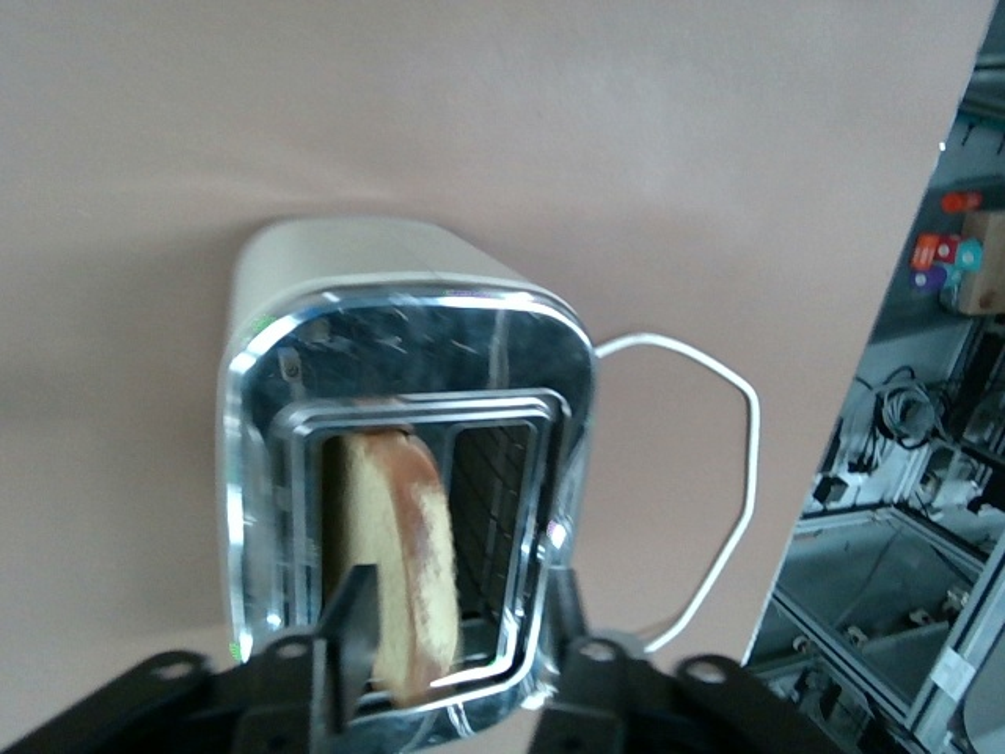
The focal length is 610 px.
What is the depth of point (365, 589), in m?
0.145
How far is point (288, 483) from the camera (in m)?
0.230
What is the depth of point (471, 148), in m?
0.383
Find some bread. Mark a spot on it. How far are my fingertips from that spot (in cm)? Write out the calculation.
Where the fingertips would meet: at (466, 600), depth ≈ 16.4 cm
Bread: at (405, 552), depth ≈ 22.0 cm
Forward = object depth - fingertip depth = 22.0 - 16.4 = 5.6 cm
Right of the fingertips ≈ -2.6 cm
Down from the fingertips ≈ 0.3 cm
Distance = sqrt(forward^2 + right^2 + down^2) = sqrt(5.6^2 + (-2.6)^2 + 0.3^2) = 6.2 cm
